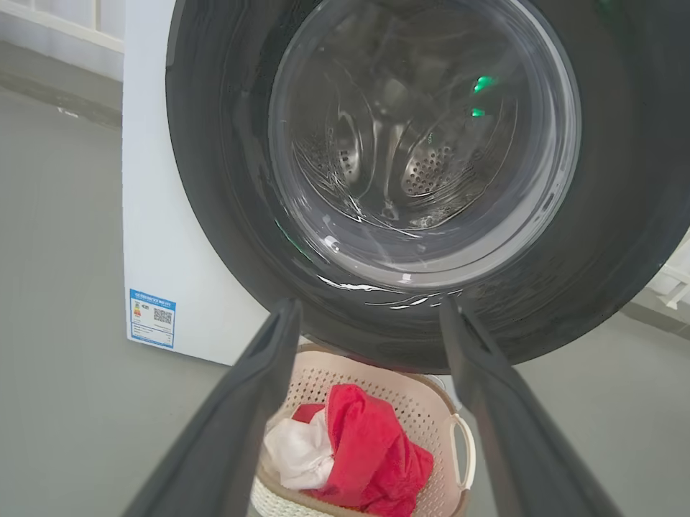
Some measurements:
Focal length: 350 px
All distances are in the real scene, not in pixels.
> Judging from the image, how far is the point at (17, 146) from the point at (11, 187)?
159 millimetres.
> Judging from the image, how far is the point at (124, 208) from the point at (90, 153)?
602 millimetres.
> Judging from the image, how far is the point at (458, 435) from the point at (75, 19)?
1418 millimetres.
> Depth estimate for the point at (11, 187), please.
707 millimetres.
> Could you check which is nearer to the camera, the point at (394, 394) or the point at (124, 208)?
The point at (124, 208).
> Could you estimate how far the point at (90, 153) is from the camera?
890 millimetres.
